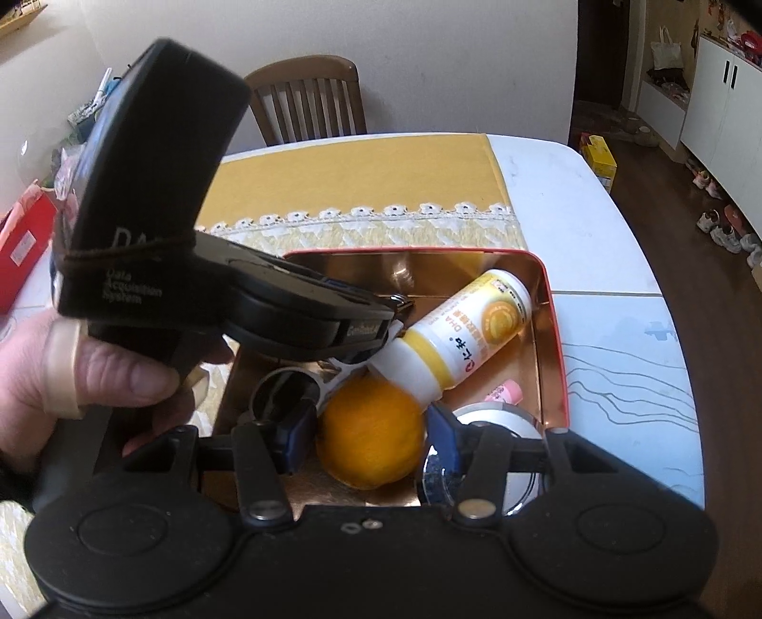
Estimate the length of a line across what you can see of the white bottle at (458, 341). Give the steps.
Actual size ≈ 4.1 cm
Endpoints: (434, 309), (478, 366)
Size in the image = √((478 - 434)² + (366 - 309)²) = 72 px
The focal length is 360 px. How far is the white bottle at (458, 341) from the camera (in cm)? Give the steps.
Depth = focal length · actual size / size in the image = 360 · 4.1 / 72 = 20.5 cm
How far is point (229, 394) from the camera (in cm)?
18.6
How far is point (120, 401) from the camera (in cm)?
9.3
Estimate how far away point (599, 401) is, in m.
0.204
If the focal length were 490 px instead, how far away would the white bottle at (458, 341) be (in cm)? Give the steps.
Depth = focal length · actual size / size in the image = 490 · 4.1 / 72 = 27.9 cm
